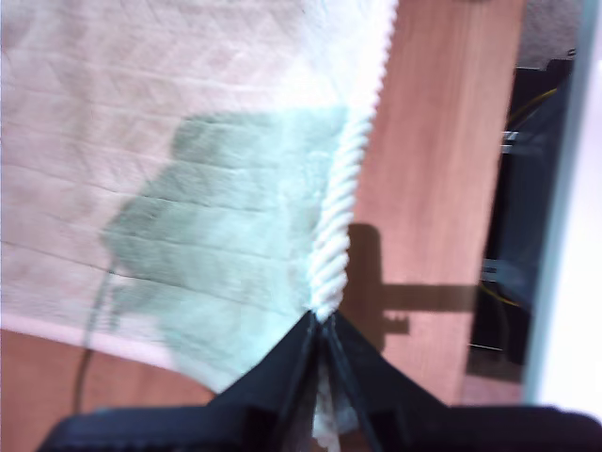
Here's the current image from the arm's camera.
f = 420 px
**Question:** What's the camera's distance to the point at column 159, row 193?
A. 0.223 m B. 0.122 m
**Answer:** A

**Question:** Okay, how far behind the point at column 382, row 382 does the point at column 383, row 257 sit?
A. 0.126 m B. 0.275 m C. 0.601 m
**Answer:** A

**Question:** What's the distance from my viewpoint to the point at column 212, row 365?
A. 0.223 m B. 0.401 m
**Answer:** A

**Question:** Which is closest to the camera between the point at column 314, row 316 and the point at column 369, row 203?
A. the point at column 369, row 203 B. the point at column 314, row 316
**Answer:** B

